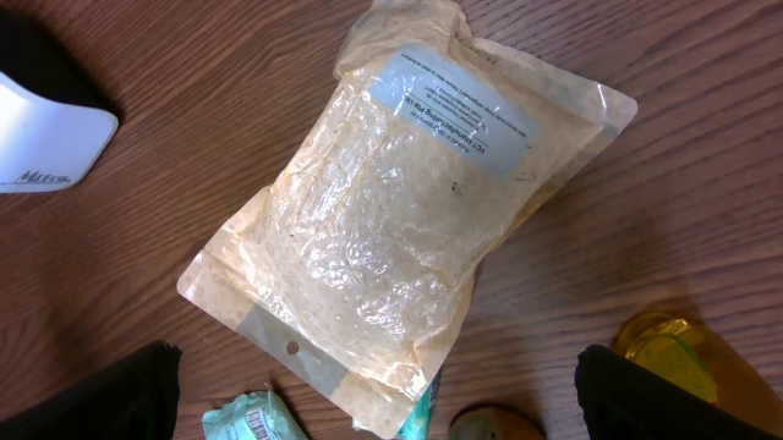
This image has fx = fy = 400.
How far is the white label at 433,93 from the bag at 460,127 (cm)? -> 2.0cm or so.
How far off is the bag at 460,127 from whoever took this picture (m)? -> 0.188m.
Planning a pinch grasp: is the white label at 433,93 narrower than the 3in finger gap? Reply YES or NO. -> YES.
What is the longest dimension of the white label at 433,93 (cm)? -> Looks like 7.7cm.
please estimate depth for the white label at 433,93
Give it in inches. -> About 7.2in.
